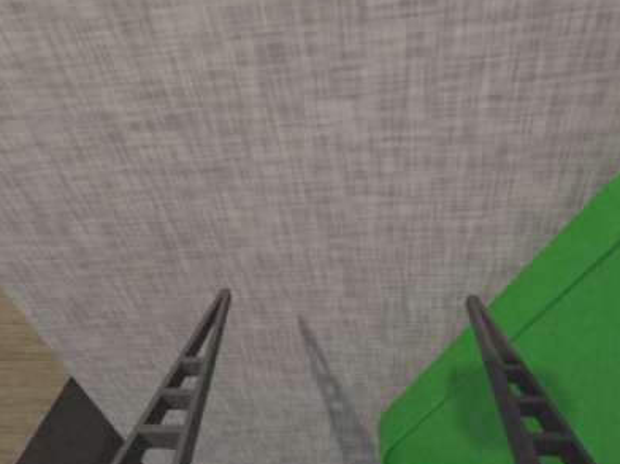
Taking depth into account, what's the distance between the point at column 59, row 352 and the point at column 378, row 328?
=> approximately 7.6 inches
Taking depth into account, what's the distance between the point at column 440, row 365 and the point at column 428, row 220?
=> approximately 3.8 inches
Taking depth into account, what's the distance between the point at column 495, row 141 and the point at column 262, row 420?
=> approximately 9.5 inches
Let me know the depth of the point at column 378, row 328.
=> approximately 8.6 inches
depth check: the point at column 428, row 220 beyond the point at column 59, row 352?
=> nope
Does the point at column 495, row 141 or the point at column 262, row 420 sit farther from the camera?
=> the point at column 262, row 420
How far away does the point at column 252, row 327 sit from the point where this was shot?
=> approximately 8.9 inches
